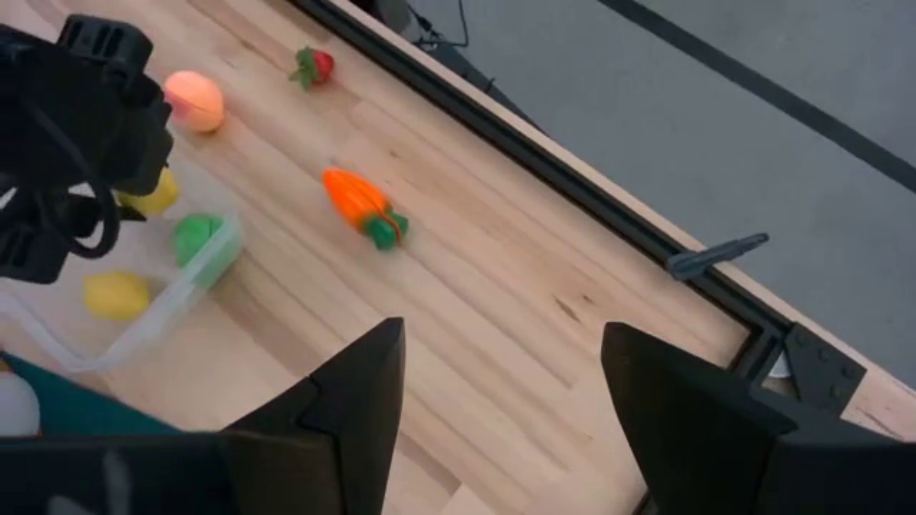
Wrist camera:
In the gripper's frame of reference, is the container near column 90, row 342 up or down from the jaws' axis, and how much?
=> 15.5 cm down
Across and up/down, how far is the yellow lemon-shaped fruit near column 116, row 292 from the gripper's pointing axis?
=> 29.2 cm left; 10.3 cm down
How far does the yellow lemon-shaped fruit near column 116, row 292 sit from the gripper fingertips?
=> 40.1 cm
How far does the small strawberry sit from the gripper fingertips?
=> 42.5 cm
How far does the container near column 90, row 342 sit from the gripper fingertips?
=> 45.0 cm
